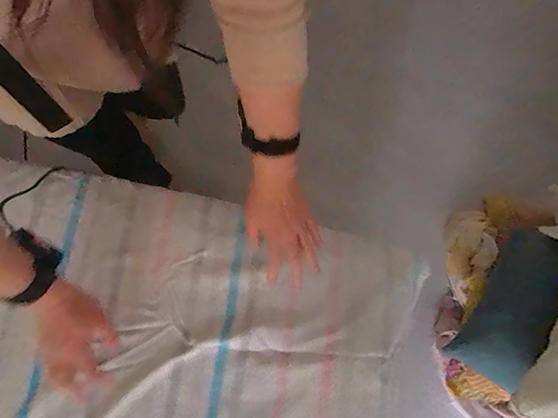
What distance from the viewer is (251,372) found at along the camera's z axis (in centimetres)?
57.4

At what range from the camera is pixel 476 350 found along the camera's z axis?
994mm

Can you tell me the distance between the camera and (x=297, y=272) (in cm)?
56.4

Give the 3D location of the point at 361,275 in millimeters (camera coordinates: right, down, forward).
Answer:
(147, 120, 638)

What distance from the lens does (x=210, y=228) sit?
64.0 centimetres

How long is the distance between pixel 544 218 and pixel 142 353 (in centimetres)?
107.9

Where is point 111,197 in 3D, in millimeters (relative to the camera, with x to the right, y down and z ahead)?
(-319, -21, 663)

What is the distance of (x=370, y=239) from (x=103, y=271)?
1.637 ft

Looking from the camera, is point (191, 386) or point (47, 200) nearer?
point (191, 386)

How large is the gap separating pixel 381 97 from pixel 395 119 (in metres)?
0.11

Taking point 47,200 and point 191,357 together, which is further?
point 47,200

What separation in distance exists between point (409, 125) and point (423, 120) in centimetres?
5.0

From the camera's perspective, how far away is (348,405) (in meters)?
0.55

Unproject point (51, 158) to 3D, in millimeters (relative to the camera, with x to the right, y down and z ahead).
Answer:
(-464, -103, 708)

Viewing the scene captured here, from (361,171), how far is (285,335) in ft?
3.41

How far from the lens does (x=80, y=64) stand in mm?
538

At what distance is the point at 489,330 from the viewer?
3.278 ft

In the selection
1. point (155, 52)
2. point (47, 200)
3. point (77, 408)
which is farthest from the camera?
point (47, 200)

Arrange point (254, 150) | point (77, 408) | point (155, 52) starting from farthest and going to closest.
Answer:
point (77, 408)
point (254, 150)
point (155, 52)

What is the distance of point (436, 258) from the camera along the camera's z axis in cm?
120.3

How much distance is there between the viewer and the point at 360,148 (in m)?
1.50

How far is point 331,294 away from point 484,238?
0.74m

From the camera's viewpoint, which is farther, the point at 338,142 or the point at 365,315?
the point at 338,142
